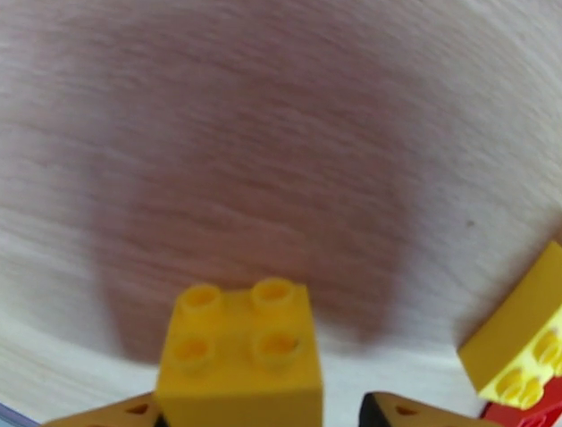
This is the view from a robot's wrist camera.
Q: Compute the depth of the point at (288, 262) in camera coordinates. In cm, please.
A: approx. 8.7 cm
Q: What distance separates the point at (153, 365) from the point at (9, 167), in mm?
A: approx. 69 mm
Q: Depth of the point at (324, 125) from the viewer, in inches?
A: approx. 2.9 in
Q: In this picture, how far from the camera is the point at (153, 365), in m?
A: approx. 0.100 m
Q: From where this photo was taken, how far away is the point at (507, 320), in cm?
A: approx. 9.4 cm
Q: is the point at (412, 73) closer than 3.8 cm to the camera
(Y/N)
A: N
